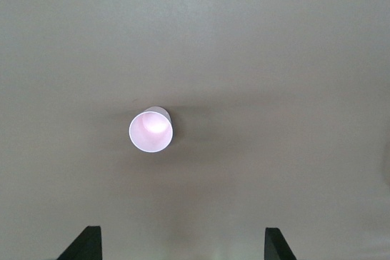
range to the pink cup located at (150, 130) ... 552 millimetres
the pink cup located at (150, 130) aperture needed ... 79 millimetres
